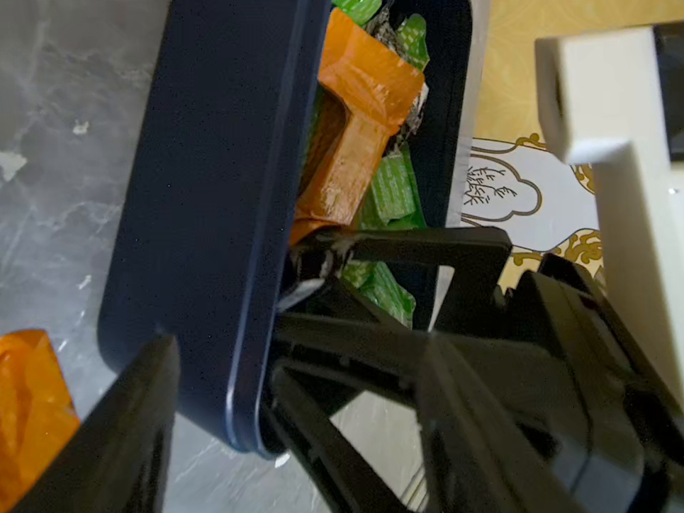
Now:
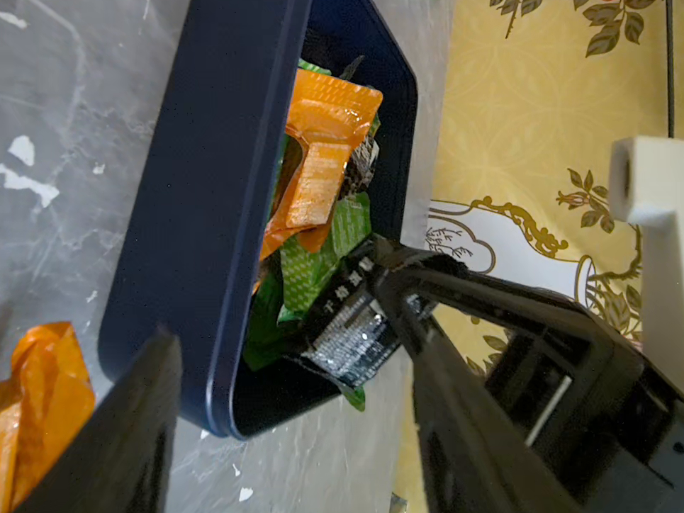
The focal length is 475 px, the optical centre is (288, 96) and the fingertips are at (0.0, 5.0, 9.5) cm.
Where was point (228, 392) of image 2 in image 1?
[254, 401]
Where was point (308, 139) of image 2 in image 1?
[346, 105]
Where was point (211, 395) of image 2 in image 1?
[232, 405]
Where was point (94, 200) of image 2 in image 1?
[78, 167]
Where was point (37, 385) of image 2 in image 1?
[8, 406]
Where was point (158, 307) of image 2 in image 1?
[165, 292]
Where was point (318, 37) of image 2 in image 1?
out of view
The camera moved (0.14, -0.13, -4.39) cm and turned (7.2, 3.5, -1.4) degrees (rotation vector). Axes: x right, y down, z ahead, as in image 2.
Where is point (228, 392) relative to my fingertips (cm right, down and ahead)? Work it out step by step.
In image 1: (254, 401)
Lens distortion: small
With the camera's turn undone = (254, 401) rotated by (-7.2, -3.5, 1.4) degrees = (211, 494)
Shift in y = 494 - 392 = 102 px
Pixels from centre = 494 - 96 = 398 px
Depth = (focal length · move down - pixels from centre · move ahead) / shift = (475 · (-0.13) - 398 · (-4.39)) / 102 = (-61.75 - (-1747.22)) / 102 = 1685.47 / 102 = 16.5 cm
Right of the camera ≈ -2.1 cm
Down from the camera ≈ 9.6 cm
From the fingertips = (right, down, depth) - fingertips = (-2.1, 9.6, 16.5) - (0.0, 5.0, 9.5) = (-2.1, 4.6, 7.0) cm
Between the fingers? no
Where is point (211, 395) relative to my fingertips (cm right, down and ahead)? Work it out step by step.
In image 1: (232, 405)
Lens distortion: small
With the camera's turn undone = (232, 405) rotated by (-7.2, -3.5, 1.4) degrees = (186, 500)
Shift in y = 500 - 395 = 105 px
Pixels from centre = 500 - 96 = 404 px
Depth = (focal length · move down - pixels from centre · move ahead) / shift = (475 · (-0.13) - 404 · (-4.39)) / 105 = (-61.75 - (-1773.56)) / 105 = 1711.81 / 105 = 16.3 cm
Right of the camera ≈ -2.6 cm
Down from the camera ≈ 9.6 cm
From the fingertips = (right, down, depth) - fingertips = (-2.6, 9.6, 16.3) - (0.0, 5.0, 9.5) = (-2.6, 4.6, 6.8) cm
Between the fingers? no
